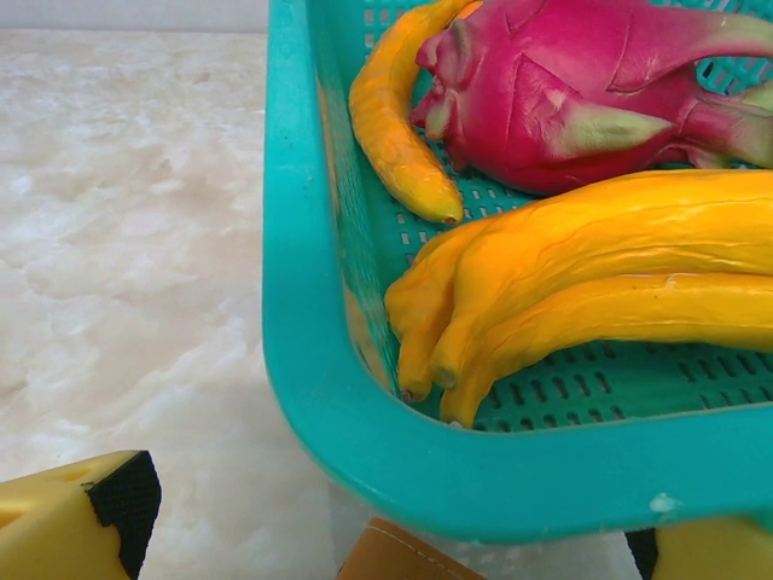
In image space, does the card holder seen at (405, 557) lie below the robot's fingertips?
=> yes
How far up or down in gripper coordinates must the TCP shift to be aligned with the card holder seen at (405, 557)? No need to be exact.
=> down: 6 cm
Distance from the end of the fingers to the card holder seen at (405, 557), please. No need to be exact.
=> 6 cm
